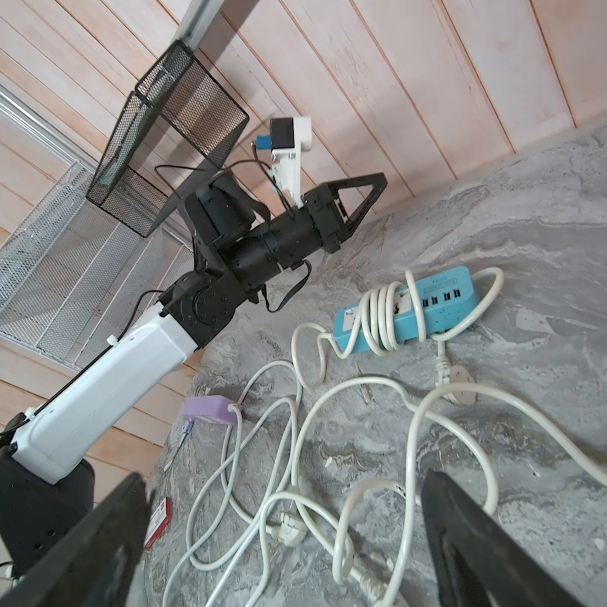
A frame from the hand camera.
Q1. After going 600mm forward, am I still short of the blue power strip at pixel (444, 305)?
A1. no

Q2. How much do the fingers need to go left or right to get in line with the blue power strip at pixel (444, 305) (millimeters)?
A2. 155mm right

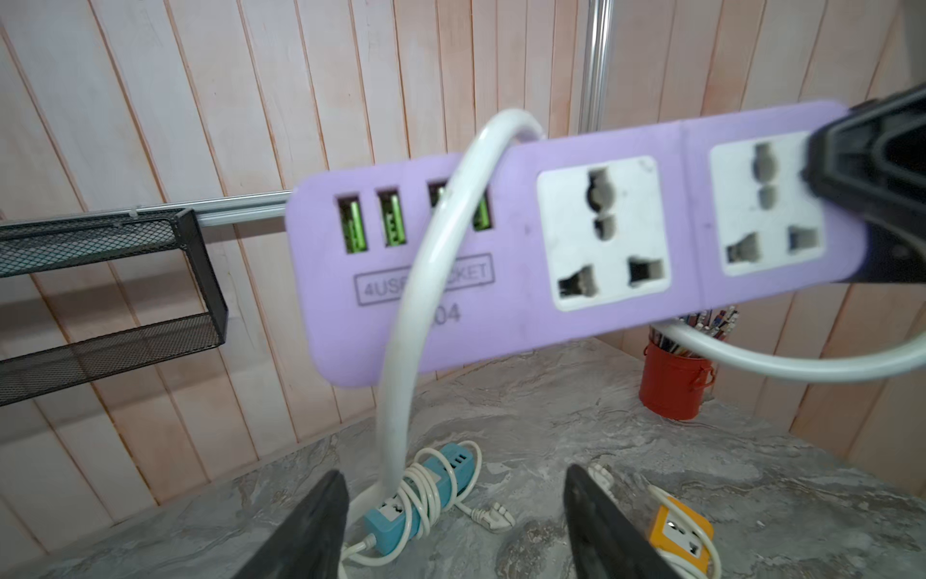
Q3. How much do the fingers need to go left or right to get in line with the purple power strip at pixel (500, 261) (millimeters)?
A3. 11mm right

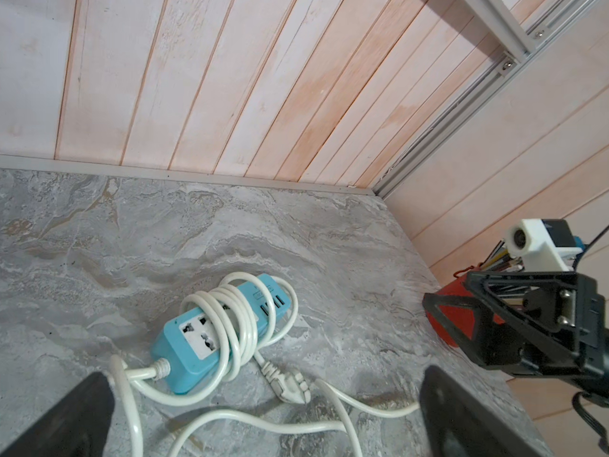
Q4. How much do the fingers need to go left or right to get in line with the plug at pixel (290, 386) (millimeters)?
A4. 27mm right

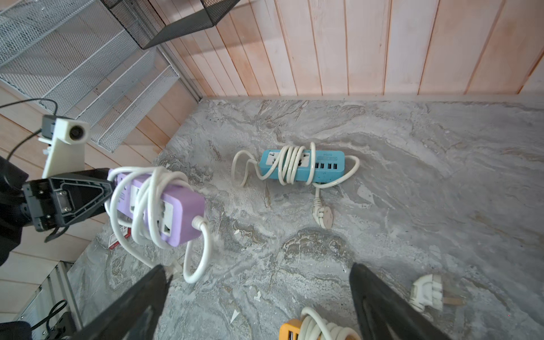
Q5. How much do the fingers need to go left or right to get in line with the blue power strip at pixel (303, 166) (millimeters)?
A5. 77mm right

